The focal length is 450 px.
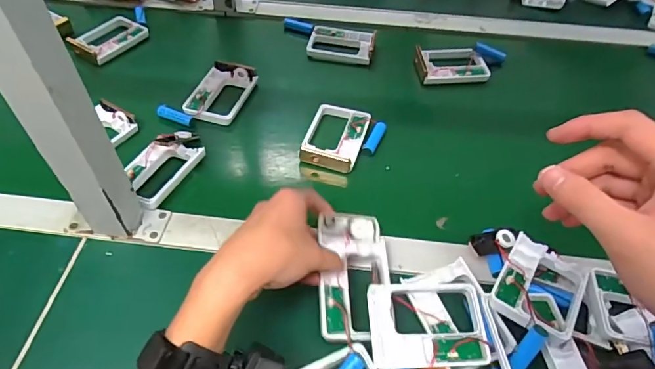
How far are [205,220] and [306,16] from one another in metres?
0.428

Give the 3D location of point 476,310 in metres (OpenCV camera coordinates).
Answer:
(0.127, 0.108, 0.386)

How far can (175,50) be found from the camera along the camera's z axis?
686 millimetres

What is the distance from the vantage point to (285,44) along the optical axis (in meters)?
0.687

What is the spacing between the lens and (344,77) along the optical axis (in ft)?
2.137

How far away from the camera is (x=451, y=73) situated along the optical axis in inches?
25.17

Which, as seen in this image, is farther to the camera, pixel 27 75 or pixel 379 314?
pixel 379 314

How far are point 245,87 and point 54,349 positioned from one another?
0.372m

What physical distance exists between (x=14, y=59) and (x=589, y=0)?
827 millimetres

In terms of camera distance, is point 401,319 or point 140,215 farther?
point 140,215

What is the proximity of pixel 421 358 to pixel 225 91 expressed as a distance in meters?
0.419

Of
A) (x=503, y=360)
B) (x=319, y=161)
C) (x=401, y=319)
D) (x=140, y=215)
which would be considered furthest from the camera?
(x=319, y=161)

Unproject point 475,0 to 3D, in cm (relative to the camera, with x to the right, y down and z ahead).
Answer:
(29.2, -36.3, 89.0)

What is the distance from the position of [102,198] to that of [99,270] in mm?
78

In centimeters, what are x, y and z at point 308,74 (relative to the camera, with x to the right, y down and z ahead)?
(-2.8, -15.8, 64.9)

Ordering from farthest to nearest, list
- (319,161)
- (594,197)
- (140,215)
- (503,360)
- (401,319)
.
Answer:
(319,161)
(140,215)
(401,319)
(503,360)
(594,197)

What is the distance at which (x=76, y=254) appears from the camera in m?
0.443

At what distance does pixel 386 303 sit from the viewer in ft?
1.257

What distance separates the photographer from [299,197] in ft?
1.226

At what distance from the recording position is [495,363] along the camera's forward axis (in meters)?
0.370

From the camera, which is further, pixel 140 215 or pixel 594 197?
pixel 140 215

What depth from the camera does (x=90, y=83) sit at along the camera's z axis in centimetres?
60.9
